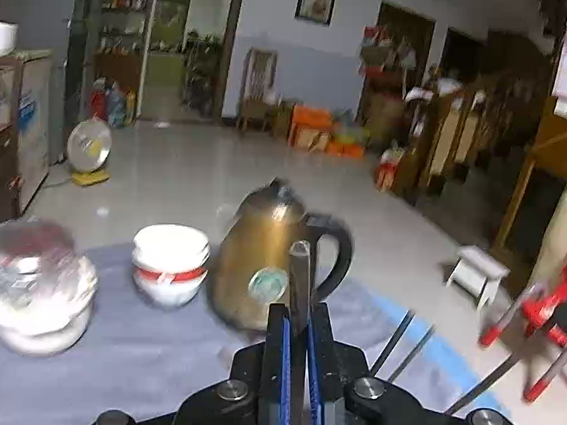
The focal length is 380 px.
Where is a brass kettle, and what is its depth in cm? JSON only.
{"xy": [248, 282], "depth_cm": 55.1}
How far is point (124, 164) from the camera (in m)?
2.878
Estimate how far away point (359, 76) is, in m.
4.891
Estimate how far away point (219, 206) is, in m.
2.485
